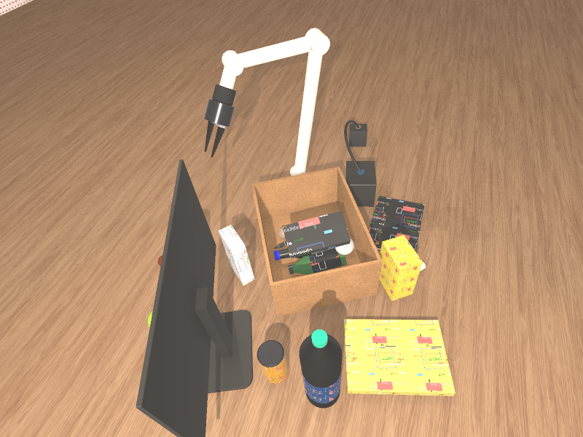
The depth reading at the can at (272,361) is 85cm.
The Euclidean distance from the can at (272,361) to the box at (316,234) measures 36cm.
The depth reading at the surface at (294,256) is 104cm.
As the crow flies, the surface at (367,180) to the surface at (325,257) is 33cm.
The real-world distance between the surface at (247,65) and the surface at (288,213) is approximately 52cm.
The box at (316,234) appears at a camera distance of 103cm.
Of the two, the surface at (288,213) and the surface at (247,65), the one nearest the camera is the surface at (247,65).
